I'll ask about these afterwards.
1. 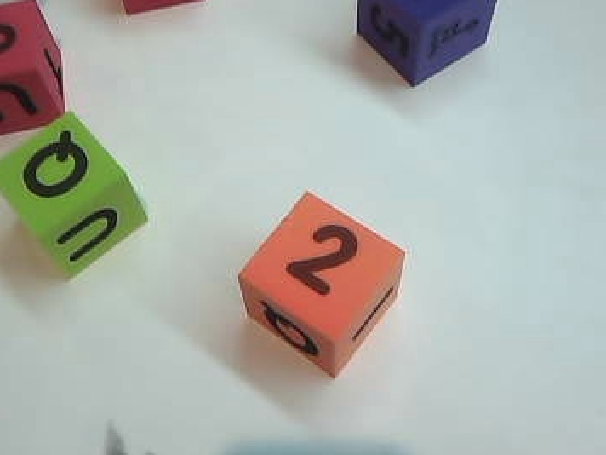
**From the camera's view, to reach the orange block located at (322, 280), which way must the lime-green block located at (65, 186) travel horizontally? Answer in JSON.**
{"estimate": "right"}

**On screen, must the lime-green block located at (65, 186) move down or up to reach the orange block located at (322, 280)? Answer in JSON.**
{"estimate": "down"}

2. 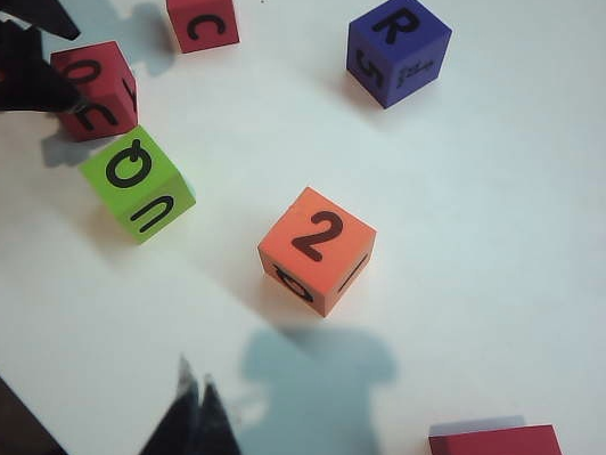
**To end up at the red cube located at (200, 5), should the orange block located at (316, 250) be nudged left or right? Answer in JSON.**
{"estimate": "left"}

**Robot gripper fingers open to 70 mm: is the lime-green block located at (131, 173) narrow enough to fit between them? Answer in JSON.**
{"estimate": true}

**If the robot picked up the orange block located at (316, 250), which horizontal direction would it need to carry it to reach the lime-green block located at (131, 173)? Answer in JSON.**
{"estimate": "left"}

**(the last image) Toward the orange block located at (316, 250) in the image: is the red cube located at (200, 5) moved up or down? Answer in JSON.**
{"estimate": "down"}

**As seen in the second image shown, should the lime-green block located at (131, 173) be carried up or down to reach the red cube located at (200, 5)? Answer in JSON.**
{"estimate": "up"}

